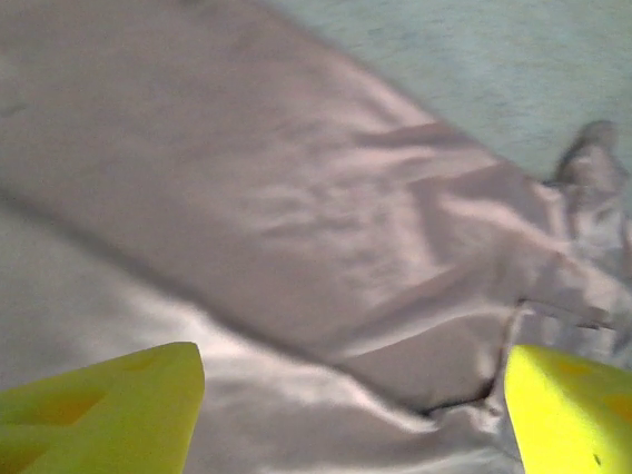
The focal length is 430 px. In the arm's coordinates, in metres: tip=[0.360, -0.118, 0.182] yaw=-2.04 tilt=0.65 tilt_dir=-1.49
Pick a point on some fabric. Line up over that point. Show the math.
Fabric: pixel (209, 181)
Spot straight below the gripper: (185, 230)
Error right in the picture: about 0.015 m
Error up in the picture: about 0.026 m
Picture right, in the arm's axes = (cos(yaw), sin(yaw)) = (cos(-2.04), sin(-2.04)) = (-0.452, -0.892)
Picture up, in the arm's axes = (-sin(yaw), cos(yaw)) = (0.892, -0.452)
Move = error right * picture right + error up * picture up = 0.015 * (-0.452, -0.892) + 0.026 * (0.892, -0.452) = (0.016, -0.025) m
New position = tip + move = (0.360, -0.118) + (0.016, -0.025) = (0.376, -0.143) m
Distance to move = sqrt(0.016^2 + (-0.025)^2) = 0.030 m
Lined up before the move (within 0.02 m)? 0.030 >= 0.02, so no
